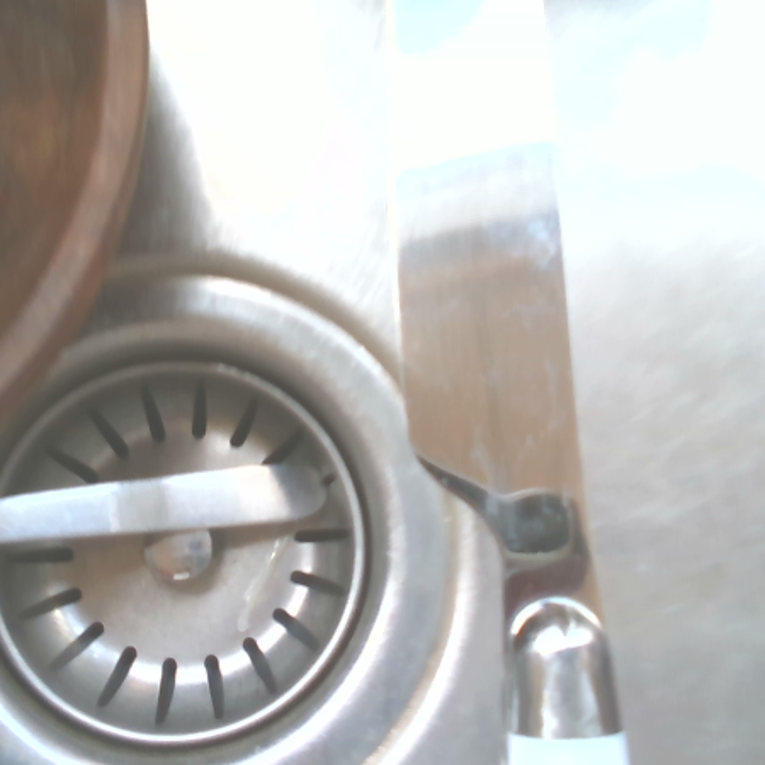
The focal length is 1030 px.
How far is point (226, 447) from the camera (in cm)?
22.0
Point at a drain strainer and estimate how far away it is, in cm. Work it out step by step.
Location: (175, 640)
Opposite edges: (174, 364), (174, 743)
Size in pixels = 743 - 364 = 379 px
True size ≈ 7.6 cm
Distance from the camera = focal length · true size / size in pixels = 1030 · 7.6 / 379 = 20.7 cm
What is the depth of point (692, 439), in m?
0.204
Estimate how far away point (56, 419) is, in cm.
21.5
